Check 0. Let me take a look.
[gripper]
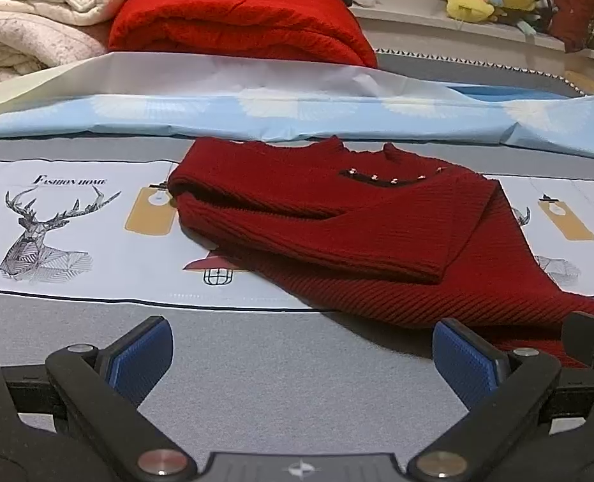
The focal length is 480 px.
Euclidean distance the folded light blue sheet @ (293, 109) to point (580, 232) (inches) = 23
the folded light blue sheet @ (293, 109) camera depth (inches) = 36
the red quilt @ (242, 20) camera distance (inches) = 34
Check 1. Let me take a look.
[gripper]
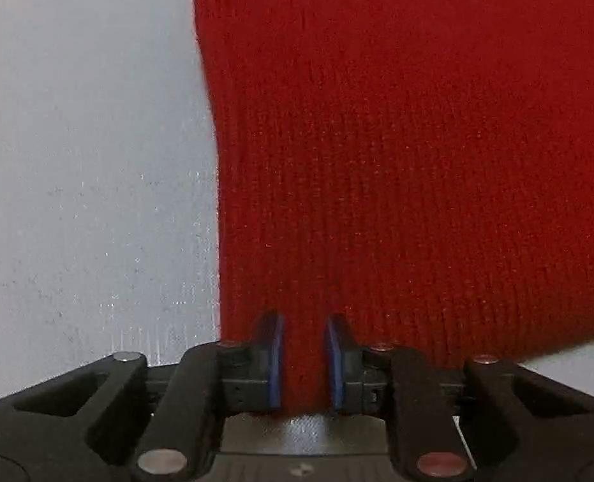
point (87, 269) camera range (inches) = 8
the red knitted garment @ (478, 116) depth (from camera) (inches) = 8
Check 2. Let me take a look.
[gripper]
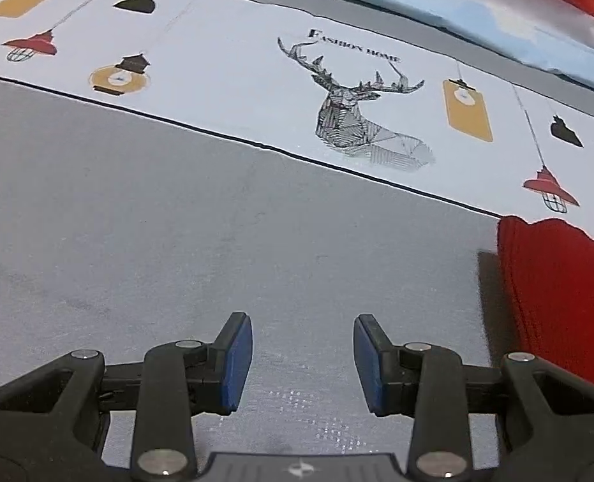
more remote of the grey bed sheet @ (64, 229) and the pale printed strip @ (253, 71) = pale printed strip
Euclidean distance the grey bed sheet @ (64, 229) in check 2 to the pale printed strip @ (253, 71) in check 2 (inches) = 11
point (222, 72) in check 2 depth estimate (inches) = 20
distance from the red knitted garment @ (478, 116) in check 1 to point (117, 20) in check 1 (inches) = 9
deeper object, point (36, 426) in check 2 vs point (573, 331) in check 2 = point (573, 331) in check 2
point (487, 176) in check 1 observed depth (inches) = 8
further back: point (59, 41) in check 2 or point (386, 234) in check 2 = point (59, 41) in check 2
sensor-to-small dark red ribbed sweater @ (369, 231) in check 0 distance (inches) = 20
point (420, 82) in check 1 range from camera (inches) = 8
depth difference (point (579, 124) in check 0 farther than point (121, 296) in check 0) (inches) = 18
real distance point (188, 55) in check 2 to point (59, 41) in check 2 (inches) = 6
